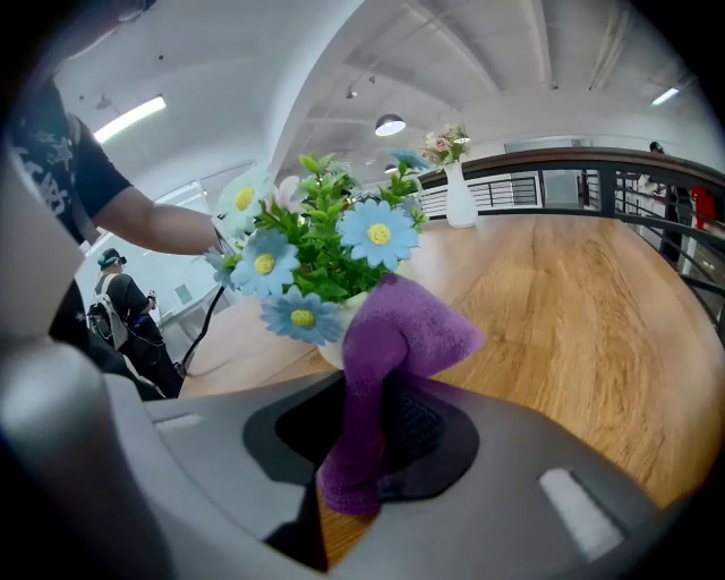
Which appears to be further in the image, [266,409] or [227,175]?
[227,175]

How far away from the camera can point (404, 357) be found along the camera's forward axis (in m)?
0.096

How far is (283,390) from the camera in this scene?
0.067 meters

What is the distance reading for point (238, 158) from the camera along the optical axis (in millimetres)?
1938

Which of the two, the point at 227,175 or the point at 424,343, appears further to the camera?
the point at 227,175

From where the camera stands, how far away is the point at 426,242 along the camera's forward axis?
1.520 ft

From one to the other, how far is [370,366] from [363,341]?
0.015 m

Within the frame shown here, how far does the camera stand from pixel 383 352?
96 mm

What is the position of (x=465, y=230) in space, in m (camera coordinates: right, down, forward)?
(0.304, -0.174, 0.463)

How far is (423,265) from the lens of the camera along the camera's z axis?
0.332 meters

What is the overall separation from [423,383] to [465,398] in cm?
2.4

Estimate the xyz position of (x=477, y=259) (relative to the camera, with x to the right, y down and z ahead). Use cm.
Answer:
(20.4, -5.0, 27.6)

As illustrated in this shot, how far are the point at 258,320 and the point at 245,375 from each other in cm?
18.4

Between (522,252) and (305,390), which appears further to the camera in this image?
(522,252)

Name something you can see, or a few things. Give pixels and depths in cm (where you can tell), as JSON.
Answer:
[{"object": "purple cloth", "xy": [390, 364], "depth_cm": 9.5}, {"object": "blue flowers", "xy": [375, 236]}]

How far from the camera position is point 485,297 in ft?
0.612

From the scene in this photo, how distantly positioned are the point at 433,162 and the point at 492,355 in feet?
1.782

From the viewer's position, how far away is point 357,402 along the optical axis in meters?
0.091
